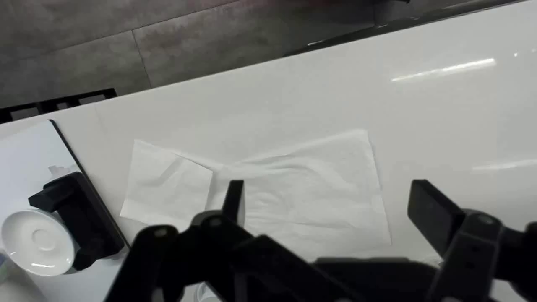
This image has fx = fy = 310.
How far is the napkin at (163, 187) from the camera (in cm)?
45.9
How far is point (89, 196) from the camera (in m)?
0.445
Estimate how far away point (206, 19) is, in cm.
123.8
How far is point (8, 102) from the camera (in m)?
1.445
